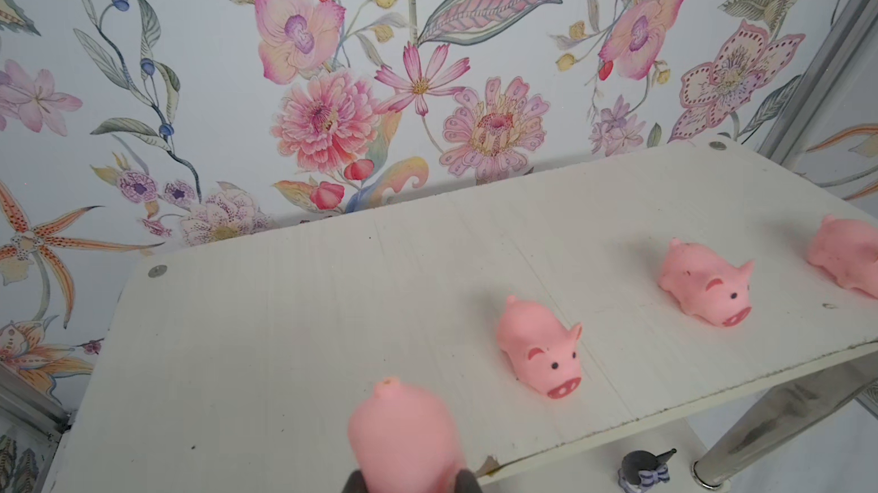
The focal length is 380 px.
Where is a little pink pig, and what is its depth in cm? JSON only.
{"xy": [706, 284], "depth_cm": 19.7}
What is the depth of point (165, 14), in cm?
34.0
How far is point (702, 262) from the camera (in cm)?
20.5
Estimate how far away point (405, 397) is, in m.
0.094
